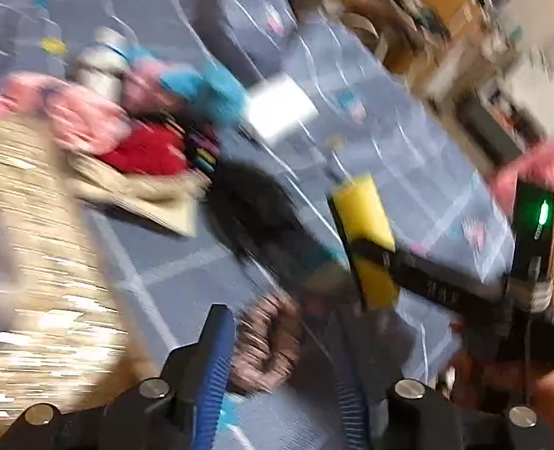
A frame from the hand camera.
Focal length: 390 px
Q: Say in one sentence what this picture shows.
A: It shows a blurry close-up view of a gripper above a patterned fabric surface scattered with colourful items.
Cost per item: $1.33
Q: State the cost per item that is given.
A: The cost per item is $1.33.
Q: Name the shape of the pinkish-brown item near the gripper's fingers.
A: A rough ring or loop
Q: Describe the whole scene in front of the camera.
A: A black gripper with blue on its fingers reaches over a cluttered blue-grey patterned fabric surface, and the image is blurry. Crumpled cloth-like items in pink, red, blue and beige lie toward the top left, beside a woven tan object. A pinkish-brown ring-shaped item lies near the gripper, and a yellow object and another black device are on the right.
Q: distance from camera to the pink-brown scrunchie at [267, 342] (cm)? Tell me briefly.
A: I'd say 28 cm.
